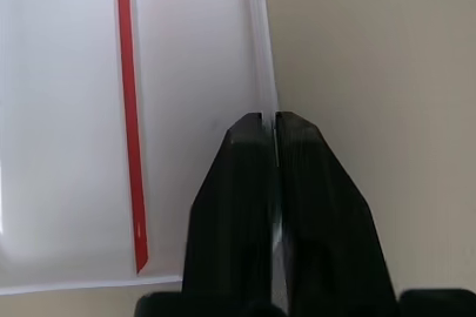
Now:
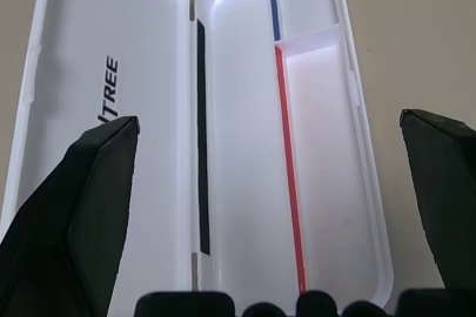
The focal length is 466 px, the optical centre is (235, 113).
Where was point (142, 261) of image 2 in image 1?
out of view
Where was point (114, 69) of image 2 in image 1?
out of view
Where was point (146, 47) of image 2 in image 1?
out of view
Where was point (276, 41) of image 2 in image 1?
out of view
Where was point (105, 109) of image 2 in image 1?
out of view
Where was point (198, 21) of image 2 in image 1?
out of view
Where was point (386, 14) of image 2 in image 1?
out of view
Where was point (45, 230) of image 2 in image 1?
on the gripper
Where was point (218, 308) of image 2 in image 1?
on the gripper
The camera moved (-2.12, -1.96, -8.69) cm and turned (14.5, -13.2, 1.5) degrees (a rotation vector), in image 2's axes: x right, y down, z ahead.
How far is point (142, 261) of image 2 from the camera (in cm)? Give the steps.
Match in image 1: out of view, so can't triangulate
Depth by eye ≈ 20.0 cm
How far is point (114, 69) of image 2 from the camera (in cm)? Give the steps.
Match in image 1: out of view, so can't triangulate
Depth by eye ≈ 22.9 cm
